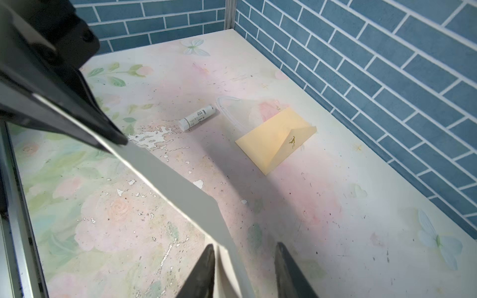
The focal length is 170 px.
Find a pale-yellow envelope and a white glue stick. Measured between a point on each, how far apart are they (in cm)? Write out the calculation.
Pale-yellow envelope: pixel (275, 142), depth ≈ 44.4 cm
White glue stick: pixel (204, 113), depth ≈ 42.0 cm
Gap across the image ≈ 19.4 cm
Depth gap = 44.4 - 42.0 = 2.4 cm
Total distance = √(gap across the image² + depth gap²) = √(19.4² + 2.4²) = 19.5 cm
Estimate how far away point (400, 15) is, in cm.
35.9
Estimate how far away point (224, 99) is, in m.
0.489
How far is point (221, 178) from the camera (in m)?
0.365
